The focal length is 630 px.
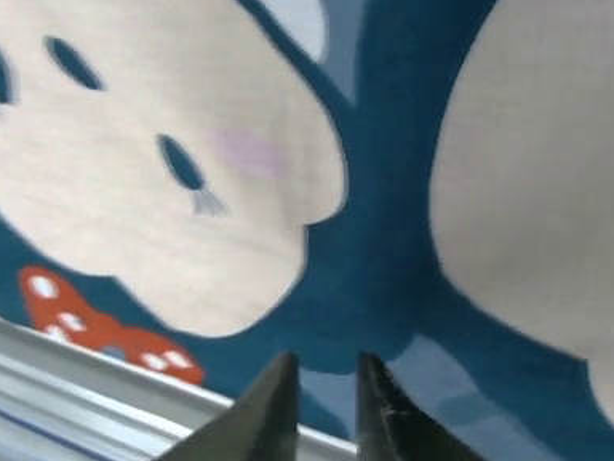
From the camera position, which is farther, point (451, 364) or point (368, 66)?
point (451, 364)

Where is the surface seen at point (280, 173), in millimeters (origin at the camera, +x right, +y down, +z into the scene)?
(-6, -12, 142)

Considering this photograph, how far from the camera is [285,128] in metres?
0.133

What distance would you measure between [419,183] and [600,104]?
0.038 metres

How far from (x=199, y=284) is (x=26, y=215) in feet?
0.207

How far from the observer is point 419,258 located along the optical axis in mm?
138

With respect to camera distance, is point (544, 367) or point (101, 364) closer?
point (544, 367)

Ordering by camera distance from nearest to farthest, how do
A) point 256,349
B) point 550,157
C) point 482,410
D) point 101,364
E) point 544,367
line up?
point 550,157 < point 544,367 < point 482,410 < point 256,349 < point 101,364

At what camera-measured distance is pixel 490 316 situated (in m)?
0.139

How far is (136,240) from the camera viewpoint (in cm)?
18.4

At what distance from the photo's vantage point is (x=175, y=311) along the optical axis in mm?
199

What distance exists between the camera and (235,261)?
17.0cm

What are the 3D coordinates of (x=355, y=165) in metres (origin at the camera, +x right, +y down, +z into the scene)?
(0.010, -0.013, 0.131)

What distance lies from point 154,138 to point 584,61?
97mm

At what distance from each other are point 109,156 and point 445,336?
0.316 feet

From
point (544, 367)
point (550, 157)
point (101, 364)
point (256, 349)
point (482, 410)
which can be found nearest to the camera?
point (550, 157)

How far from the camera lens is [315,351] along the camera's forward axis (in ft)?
0.586

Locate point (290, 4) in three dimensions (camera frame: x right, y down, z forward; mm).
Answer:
(-3, -40, 114)

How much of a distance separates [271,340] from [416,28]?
107 mm

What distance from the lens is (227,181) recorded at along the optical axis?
0.494ft

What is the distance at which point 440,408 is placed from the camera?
16.9cm

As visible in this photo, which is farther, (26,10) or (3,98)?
(3,98)

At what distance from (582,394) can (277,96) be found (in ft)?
0.315
